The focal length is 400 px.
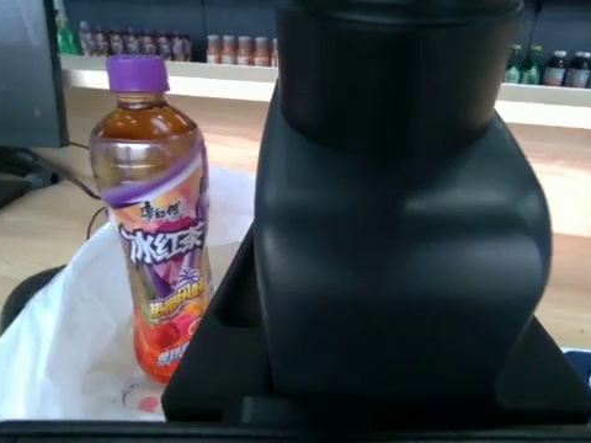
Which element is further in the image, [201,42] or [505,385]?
[201,42]

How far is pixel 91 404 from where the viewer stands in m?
0.286

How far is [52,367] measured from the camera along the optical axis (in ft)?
0.822

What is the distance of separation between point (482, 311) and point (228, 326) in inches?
1.92

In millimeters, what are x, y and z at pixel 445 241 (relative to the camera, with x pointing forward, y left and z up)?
(50, -19, -3)

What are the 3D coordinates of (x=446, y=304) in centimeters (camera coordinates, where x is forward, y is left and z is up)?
(5.2, -2.0, -1.1)

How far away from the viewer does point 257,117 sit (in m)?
0.570

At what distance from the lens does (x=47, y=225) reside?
1.816 feet

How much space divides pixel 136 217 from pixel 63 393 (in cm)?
11.3

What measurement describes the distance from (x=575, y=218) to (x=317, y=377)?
23.06 inches

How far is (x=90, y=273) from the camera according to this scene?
29.7 cm

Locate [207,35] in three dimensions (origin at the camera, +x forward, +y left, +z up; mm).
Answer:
(2021, 424, 908)

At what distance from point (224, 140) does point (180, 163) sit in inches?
14.59

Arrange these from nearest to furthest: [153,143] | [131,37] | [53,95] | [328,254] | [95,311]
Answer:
[328,254], [153,143], [95,311], [53,95], [131,37]

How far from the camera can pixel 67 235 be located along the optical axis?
53.1 centimetres

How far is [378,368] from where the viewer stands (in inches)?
2.42

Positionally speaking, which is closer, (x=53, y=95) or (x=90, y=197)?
(x=53, y=95)

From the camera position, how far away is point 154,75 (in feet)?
0.774

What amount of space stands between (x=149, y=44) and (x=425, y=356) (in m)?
2.105

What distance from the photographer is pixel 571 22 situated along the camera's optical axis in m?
1.385

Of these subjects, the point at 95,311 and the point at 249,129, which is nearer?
the point at 95,311

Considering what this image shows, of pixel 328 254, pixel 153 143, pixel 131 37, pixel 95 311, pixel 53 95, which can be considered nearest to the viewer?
pixel 328 254

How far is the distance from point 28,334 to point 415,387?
0.263 metres
